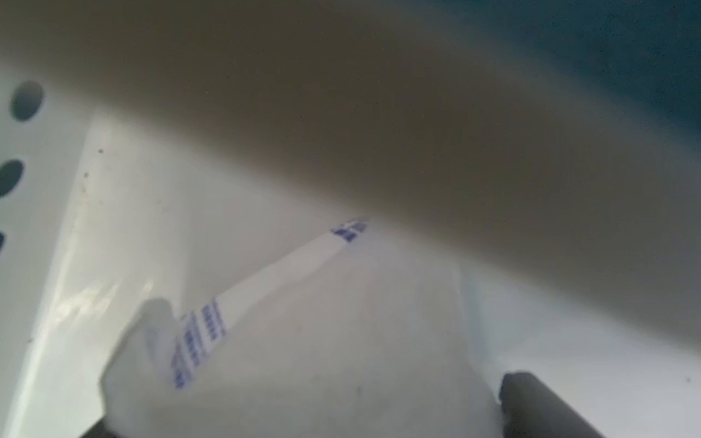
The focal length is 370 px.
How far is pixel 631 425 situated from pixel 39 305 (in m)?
0.17

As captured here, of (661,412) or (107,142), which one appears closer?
(107,142)

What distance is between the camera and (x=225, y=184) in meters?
0.09

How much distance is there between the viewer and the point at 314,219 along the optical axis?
96 mm

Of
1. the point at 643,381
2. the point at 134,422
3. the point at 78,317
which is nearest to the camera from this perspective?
the point at 134,422

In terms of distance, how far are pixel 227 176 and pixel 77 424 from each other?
0.08 metres

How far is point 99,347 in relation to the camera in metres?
0.10

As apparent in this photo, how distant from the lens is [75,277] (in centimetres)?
9.1

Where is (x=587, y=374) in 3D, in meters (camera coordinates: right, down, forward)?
(0.068, 0.042, 0.115)

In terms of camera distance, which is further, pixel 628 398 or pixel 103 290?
pixel 628 398

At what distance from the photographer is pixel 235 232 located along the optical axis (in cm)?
9.3

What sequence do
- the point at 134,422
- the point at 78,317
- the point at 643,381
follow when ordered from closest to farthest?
the point at 134,422
the point at 78,317
the point at 643,381

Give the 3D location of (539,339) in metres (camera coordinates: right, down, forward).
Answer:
(0.053, 0.031, 0.111)

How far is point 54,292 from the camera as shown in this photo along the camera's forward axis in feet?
0.30

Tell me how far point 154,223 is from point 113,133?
2.3 centimetres

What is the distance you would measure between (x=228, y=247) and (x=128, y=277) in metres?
0.03

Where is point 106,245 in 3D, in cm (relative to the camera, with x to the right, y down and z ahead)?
(-6.2, 0.6, 9.0)

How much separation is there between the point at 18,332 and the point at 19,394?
20 mm

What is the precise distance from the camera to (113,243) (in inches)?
3.53

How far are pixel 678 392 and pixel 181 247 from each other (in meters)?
0.15

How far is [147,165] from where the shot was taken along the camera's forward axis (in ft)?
0.28

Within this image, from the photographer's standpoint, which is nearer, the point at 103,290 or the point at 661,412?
the point at 103,290

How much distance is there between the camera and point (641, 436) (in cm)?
12.2
